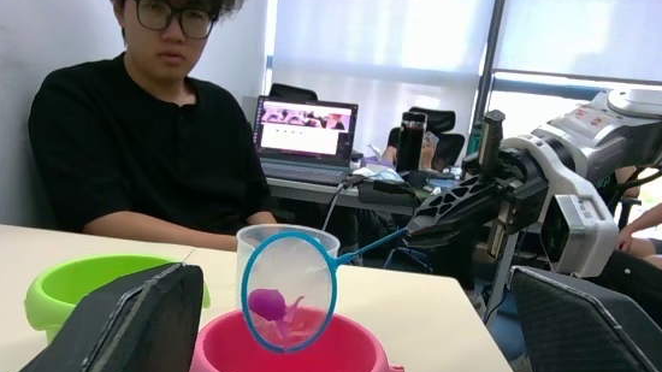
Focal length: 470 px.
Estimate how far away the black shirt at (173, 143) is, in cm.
96.1
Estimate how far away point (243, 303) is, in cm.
30.2
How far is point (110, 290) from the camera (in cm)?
7.5
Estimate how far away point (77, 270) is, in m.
0.380
